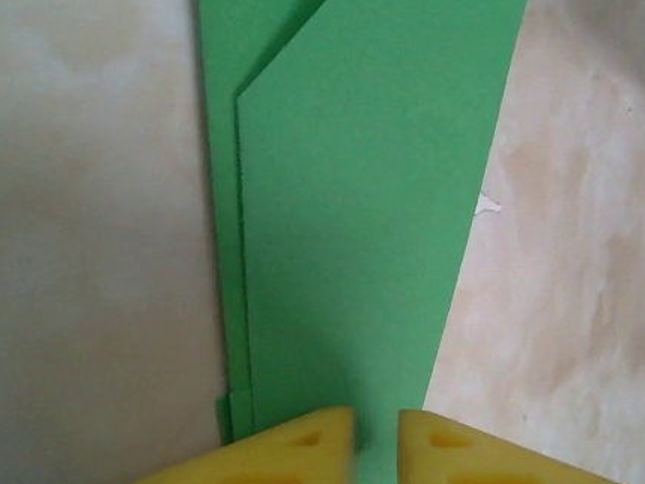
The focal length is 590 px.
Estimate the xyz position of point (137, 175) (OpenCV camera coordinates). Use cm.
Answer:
(-2.3, -0.8, 7.5)

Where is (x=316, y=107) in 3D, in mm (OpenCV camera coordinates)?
(-1, -18, 80)

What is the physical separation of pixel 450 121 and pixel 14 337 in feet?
0.22

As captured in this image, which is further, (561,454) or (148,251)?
(561,454)

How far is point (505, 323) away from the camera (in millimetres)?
136

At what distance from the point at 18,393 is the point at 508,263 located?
0.337 ft

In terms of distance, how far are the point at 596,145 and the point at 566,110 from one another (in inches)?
0.83

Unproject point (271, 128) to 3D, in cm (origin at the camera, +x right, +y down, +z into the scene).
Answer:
(-0.7, -1.5, 7.9)

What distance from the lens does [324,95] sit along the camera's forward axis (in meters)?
0.08

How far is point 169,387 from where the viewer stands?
3.16 inches

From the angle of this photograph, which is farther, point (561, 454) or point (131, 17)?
point (561, 454)

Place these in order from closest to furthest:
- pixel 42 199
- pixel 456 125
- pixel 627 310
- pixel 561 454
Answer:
pixel 42 199
pixel 456 125
pixel 561 454
pixel 627 310

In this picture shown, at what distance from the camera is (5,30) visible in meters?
0.06

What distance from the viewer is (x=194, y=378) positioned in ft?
0.27

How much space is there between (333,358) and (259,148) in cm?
3.4

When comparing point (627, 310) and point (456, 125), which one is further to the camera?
point (627, 310)

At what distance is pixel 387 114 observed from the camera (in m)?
0.09

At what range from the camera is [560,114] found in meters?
0.15

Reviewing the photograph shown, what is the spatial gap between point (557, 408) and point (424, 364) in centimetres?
7.6

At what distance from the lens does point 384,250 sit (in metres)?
0.09

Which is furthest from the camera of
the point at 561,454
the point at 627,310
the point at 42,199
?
the point at 627,310

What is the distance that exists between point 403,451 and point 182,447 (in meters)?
0.03

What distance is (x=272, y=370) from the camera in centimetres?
8.7
